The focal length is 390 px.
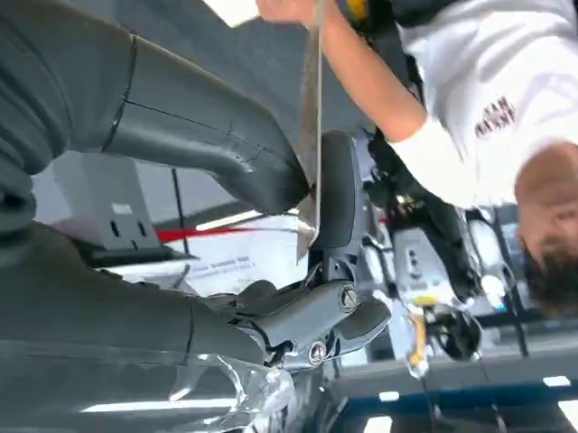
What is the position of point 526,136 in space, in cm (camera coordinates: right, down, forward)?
(47.5, -16.0, 75.9)

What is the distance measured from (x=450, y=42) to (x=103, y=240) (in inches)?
38.05

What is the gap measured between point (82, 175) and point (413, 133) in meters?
0.853

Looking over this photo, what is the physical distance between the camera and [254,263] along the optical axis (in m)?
5.221

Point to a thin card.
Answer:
(312, 135)

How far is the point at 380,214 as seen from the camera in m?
1.918

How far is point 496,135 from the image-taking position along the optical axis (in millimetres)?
796

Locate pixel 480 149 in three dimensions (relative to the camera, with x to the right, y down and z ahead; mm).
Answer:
(409, -143, 812)

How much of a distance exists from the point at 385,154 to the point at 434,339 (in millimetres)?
911

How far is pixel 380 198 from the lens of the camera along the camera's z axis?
1813 millimetres

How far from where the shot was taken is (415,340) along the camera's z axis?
5.669 feet

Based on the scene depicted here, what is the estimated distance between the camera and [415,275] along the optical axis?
1712 mm

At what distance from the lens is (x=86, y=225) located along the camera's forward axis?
1054 millimetres

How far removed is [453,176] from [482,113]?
0.467 feet

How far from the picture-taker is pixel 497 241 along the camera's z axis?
1.556 metres
